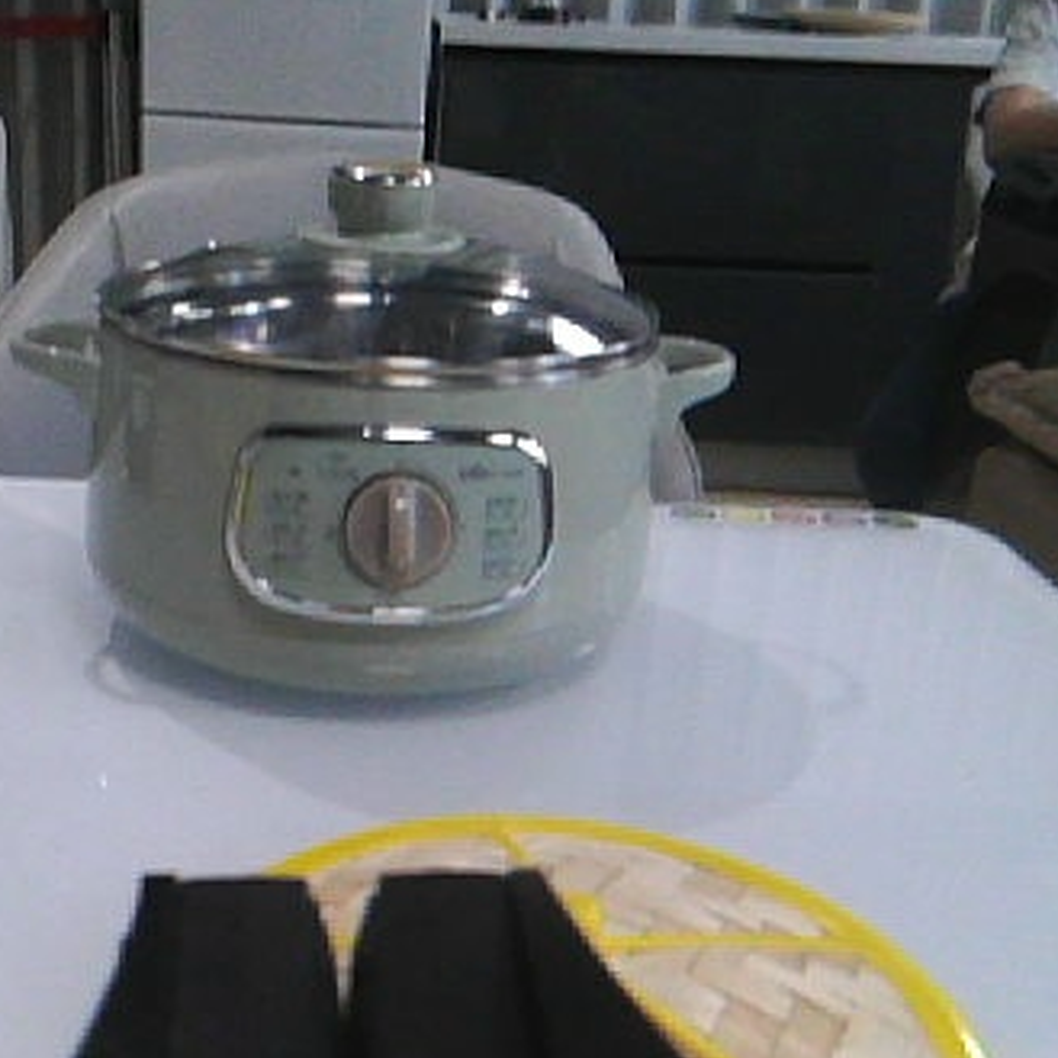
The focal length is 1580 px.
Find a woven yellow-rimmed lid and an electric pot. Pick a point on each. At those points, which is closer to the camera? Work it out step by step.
Woven yellow-rimmed lid: pixel (776, 988), depth ≈ 41.2 cm
Electric pot: pixel (371, 474), depth ≈ 57.2 cm
Depths: 41.2 < 57.2
Closer to the camera: woven yellow-rimmed lid
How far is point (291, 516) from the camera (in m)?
0.58
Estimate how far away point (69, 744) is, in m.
0.59
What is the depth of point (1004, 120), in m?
2.22
